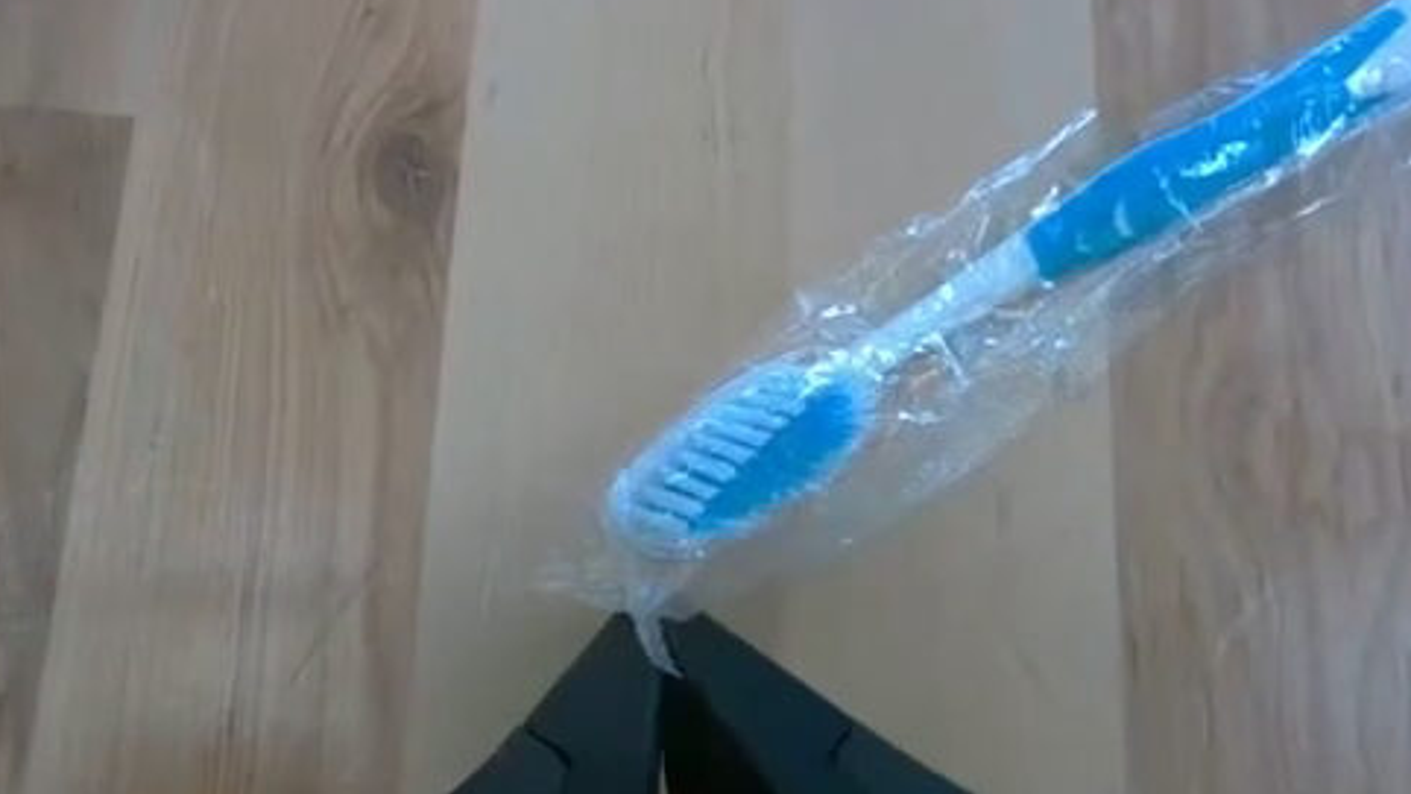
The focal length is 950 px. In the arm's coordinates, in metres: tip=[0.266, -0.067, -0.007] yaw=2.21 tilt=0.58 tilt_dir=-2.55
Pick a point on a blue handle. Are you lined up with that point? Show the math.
Blue handle: pixel (1178, 174)
Where the gripper would land: (657, 635)
Offset right in the image ≈ 0.074 m
Offset up in the image ≈ 0.062 m
Image right, in the arm's axes = (cos(yaw), sin(yaw)) = (cos(2.21), sin(2.21)) = (-0.597, 0.803)
Image up, in the arm's axes = (-sin(yaw), cos(yaw)) = (-0.803, -0.597)
Move = offset right * image right + offset up * image up = 0.074 * (-0.597, 0.803) + 0.062 * (-0.803, -0.597) = (-0.094, 0.022) m
Goal = tip + move = (0.266, -0.067) + (-0.094, 0.022) = (0.172, -0.045) m
Distance to move = sqrt((-0.094)^2 + 0.022^2) = 0.097 m
Lined up (within 0.02 m)? 0.097 >= 0.02, so no
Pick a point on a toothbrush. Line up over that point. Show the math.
Toothbrush: pixel (762, 443)
Where the gripper would land: (657, 635)
Offset right in the image ≈ 0.012 m
Offset up in the image ≈ 0.022 m
Image right, in the arm's axes = (cos(yaw), sin(yaw)) = (cos(2.21), sin(2.21)) = (-0.597, 0.803)
Image up, in the arm's axes = (-sin(yaw), cos(yaw)) = (-0.803, -0.597)
Move = offset right * image right + offset up * image up = 0.012 * (-0.597, 0.803) + 0.022 * (-0.803, -0.597) = (-0.025, -0.003) m
Goal = tip + move = (0.266, -0.067) + (-0.025, -0.003) = (0.241, -0.070) m
Distance to move = sqrt((-0.025)^2 + (-0.003)^2) = 0.025 m
Already lined up (within 0.02 m)? 0.025 >= 0.02, so no
